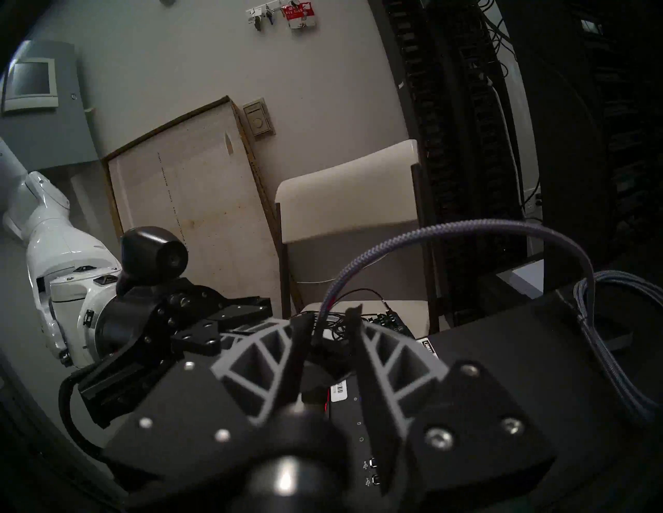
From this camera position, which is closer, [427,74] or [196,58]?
[427,74]

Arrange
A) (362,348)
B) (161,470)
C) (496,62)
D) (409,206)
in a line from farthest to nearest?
1. (496,62)
2. (409,206)
3. (362,348)
4. (161,470)

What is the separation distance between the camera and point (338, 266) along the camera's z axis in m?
1.148

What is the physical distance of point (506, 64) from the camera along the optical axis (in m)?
0.856

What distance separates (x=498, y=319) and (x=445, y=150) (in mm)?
789

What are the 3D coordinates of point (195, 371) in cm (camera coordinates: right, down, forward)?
(-4.0, 3.7, 7.1)

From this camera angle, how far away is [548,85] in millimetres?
265

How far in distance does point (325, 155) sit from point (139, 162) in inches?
28.47

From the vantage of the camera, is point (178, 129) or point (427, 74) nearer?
point (427, 74)

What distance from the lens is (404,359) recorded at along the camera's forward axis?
0.084 metres

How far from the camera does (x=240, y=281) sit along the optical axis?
36.36 inches

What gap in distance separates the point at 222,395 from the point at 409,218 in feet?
2.100

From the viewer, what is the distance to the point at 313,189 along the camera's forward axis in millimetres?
805

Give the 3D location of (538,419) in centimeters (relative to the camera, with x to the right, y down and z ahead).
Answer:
(15.1, 12.2, 14.2)

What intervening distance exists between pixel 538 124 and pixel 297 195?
2.146 ft

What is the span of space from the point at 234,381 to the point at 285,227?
788 millimetres

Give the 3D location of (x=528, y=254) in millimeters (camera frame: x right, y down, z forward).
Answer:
(931, 20, 1064)

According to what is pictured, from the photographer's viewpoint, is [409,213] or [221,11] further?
[221,11]

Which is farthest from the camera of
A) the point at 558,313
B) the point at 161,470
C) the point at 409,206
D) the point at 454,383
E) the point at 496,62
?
the point at 496,62

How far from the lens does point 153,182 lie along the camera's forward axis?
890 millimetres

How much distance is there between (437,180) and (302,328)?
3.117 ft

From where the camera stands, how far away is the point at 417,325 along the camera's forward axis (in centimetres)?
60.0

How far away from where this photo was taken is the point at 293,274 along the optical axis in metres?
1.140
